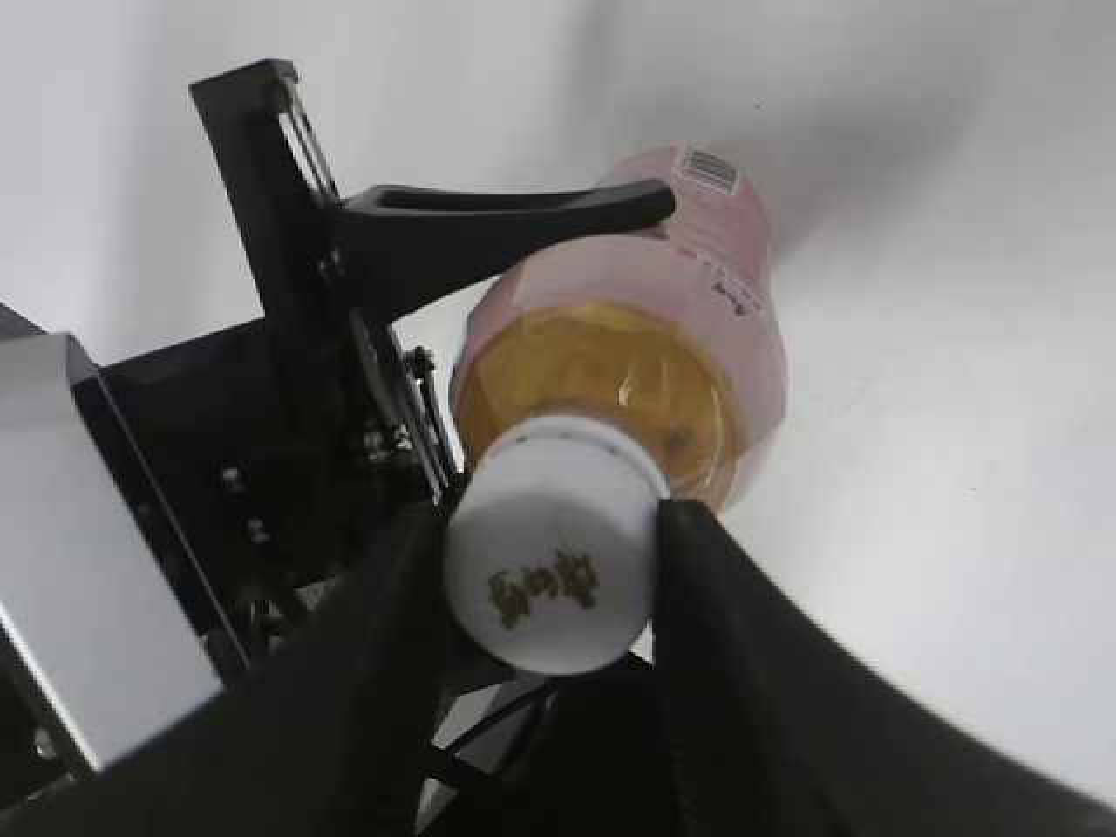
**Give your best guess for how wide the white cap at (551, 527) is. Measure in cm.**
About 2.4 cm

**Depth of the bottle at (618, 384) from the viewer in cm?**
About 13.0 cm

